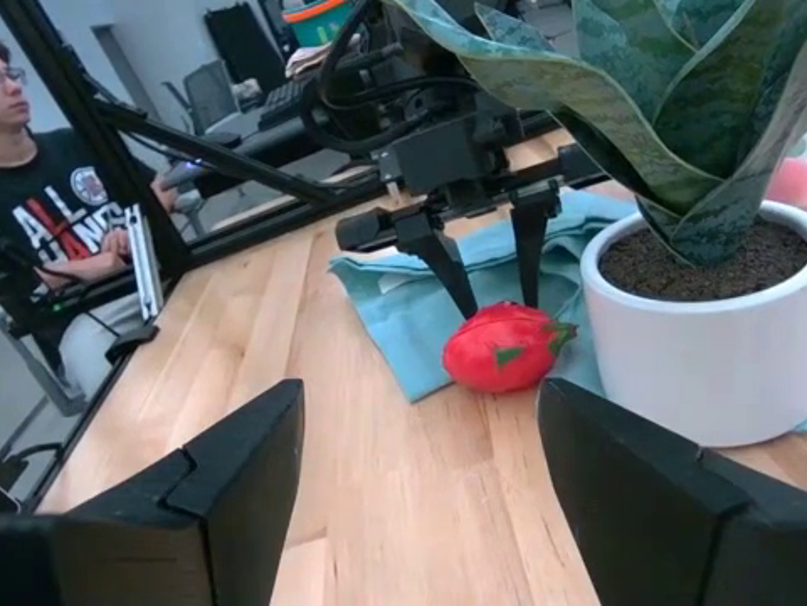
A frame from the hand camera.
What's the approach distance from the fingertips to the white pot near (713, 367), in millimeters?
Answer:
96
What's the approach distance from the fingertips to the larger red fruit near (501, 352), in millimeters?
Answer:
171
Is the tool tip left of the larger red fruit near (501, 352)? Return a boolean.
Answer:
True
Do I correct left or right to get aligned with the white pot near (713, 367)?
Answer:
right
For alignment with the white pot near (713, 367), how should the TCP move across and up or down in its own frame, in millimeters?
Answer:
123 to the right, 43 down
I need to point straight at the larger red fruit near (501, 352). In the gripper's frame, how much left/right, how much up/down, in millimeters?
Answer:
57 to the right, 72 down
